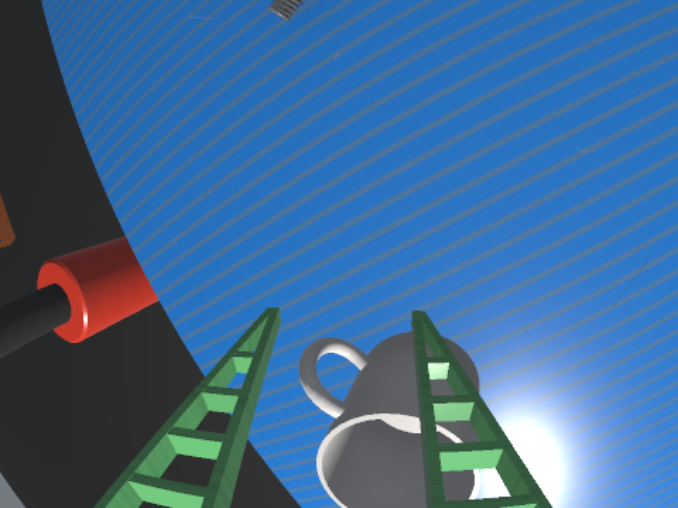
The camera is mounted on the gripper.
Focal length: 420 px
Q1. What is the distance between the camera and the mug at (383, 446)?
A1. 27.0 cm

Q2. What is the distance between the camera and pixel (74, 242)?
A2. 147.1 cm

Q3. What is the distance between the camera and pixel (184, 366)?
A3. 142.1 cm

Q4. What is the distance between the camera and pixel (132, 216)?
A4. 32.7 cm

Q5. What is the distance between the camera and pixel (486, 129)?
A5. 23.3 cm

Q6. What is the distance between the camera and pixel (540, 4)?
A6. 20.3 cm

